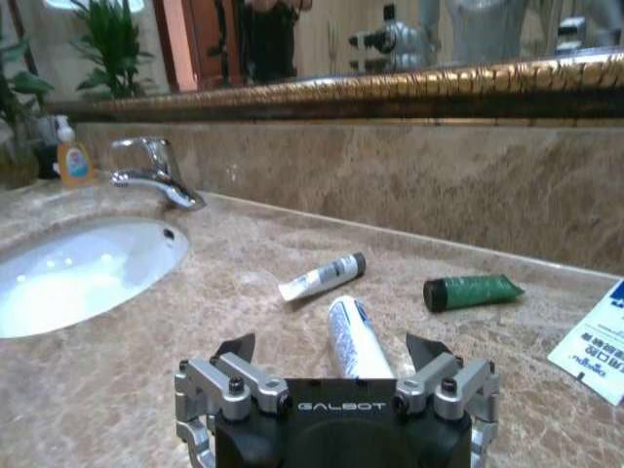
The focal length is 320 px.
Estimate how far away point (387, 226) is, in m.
0.507
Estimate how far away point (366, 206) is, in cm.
52.1
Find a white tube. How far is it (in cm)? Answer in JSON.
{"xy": [353, 339], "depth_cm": 26.4}
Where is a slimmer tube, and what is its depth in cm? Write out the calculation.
Position in the image: (321, 276)
Endpoints: (283, 297), (365, 260)
Apparent span = √((365 − 283)² + (297 − 260)²) = 90 px
Real span ≈ 11.2 cm
Depth = focal length × real span / apparent span = 320 × 11.2 / 90 = 39.8 cm
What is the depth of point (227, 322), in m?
0.368
